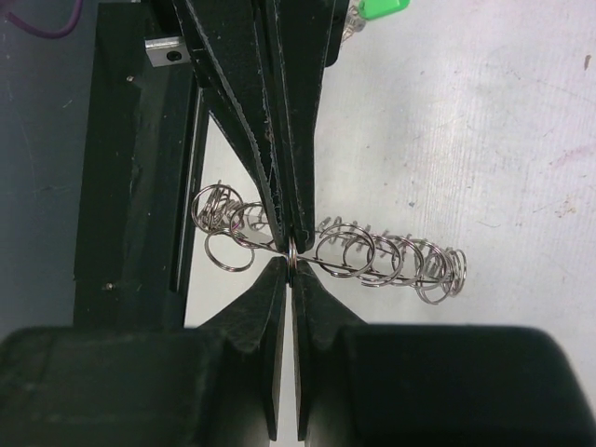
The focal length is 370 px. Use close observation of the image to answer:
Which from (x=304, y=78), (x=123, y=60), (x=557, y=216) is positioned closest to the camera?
(x=304, y=78)

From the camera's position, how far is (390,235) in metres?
0.352

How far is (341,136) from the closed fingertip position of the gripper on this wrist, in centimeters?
24.2

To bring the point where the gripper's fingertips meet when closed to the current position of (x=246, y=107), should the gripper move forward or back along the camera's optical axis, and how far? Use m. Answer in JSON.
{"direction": "back", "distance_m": 0.045}

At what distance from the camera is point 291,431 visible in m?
0.382

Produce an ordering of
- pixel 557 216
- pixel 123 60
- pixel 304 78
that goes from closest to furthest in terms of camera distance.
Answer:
pixel 304 78 < pixel 557 216 < pixel 123 60

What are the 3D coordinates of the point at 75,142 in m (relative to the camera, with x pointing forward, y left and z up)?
(0.443, 0.268, 0.098)

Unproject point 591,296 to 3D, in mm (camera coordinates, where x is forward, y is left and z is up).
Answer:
(311, -254, -64)

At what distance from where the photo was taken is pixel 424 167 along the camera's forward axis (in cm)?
34.3

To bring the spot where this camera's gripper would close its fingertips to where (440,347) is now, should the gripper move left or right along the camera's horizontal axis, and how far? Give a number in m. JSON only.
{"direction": "right", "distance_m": 0.016}

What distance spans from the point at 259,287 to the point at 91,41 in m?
0.463

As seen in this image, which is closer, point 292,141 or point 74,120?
point 292,141

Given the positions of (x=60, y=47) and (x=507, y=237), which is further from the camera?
(x=60, y=47)

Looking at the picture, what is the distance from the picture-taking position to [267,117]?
107 mm

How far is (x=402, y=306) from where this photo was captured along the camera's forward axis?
35.1cm

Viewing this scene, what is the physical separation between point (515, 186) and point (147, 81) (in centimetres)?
39.6

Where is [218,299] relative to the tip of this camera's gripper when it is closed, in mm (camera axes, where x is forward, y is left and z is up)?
(252, 82, -66)

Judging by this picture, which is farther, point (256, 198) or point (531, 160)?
point (256, 198)

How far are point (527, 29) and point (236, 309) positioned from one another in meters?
0.368

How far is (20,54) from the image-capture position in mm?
462

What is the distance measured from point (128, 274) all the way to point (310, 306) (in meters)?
0.392

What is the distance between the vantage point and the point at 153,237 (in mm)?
420

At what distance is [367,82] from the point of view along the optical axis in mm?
355

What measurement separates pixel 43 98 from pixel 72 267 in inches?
8.49

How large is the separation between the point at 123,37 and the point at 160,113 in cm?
10.2

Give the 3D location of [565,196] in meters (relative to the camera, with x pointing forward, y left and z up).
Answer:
(0.314, -0.234, 0.022)

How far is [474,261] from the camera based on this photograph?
0.334m
